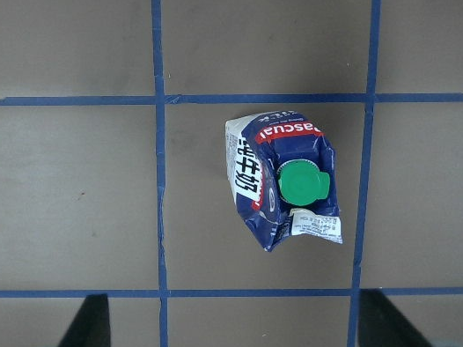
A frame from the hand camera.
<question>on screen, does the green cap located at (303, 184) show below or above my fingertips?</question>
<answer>Above.</answer>
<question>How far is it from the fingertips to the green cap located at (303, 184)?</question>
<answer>Approximately 142 millimeters.</answer>
